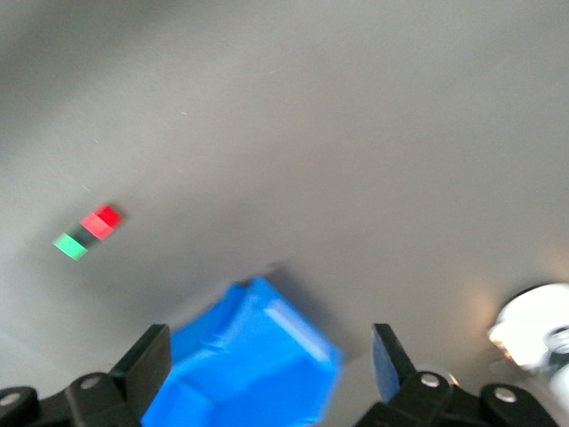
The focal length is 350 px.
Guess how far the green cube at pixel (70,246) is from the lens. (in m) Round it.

0.57

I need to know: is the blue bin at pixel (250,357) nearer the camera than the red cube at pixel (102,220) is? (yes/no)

no

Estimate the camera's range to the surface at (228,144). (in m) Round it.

0.52

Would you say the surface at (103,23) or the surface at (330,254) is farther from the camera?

surface at (330,254)

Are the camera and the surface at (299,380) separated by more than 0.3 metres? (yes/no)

yes

